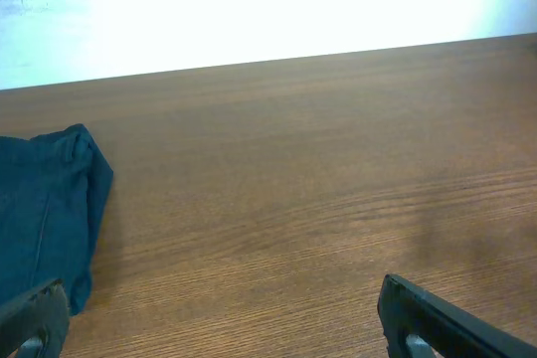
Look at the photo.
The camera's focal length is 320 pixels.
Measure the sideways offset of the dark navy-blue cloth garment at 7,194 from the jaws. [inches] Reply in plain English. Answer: The sideways correction needed to align the end effector with the dark navy-blue cloth garment at 7,194 is 8 inches left.
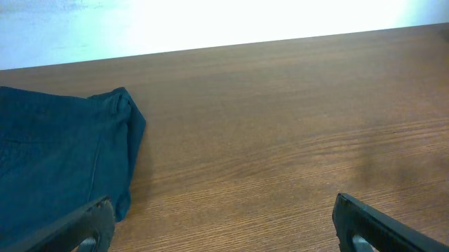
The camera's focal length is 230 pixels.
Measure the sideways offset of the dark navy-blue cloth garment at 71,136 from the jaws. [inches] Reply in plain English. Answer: The sideways correction needed to align the end effector with the dark navy-blue cloth garment at 71,136 is 8 inches left.
